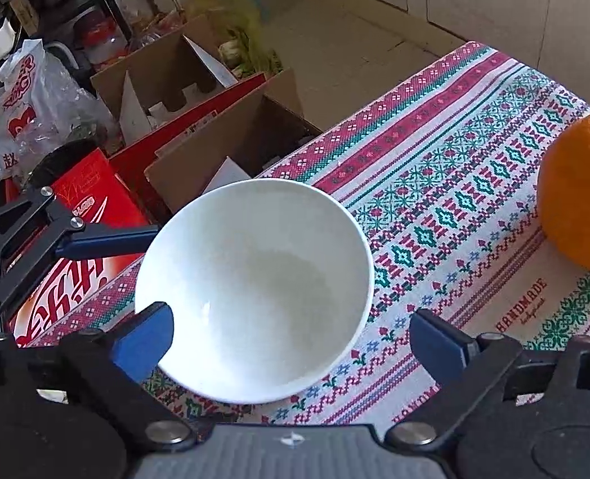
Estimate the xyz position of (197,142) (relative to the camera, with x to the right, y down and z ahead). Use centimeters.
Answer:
(-14.9, -14.7, 61.8)

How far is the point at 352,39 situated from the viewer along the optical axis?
1.218m

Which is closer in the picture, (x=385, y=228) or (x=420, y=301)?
(x=420, y=301)

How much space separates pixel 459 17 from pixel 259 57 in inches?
21.37

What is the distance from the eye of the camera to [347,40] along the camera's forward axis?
1219mm

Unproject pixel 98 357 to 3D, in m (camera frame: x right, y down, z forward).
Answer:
(-0.043, 0.027, 0.084)

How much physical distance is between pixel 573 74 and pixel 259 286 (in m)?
0.915

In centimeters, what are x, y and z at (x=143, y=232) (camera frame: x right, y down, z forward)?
(-7.6, -0.3, 20.2)

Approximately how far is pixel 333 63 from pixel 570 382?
4.072 ft

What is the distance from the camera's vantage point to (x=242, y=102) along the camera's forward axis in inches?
24.41

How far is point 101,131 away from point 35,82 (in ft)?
0.736

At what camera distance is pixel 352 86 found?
111.2cm

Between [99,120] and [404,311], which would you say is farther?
[99,120]

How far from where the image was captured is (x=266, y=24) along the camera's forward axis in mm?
1356

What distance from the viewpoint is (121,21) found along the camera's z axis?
1.038m

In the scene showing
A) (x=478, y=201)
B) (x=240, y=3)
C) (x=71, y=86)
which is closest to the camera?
(x=478, y=201)

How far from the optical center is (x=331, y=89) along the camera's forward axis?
3.667 ft

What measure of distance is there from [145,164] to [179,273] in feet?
1.645

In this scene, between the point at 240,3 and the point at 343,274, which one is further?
the point at 240,3

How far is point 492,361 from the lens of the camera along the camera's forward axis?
83 mm

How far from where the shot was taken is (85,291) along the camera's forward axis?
0.416m

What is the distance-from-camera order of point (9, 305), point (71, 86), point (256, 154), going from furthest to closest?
point (71, 86)
point (256, 154)
point (9, 305)

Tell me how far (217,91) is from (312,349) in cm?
88.1
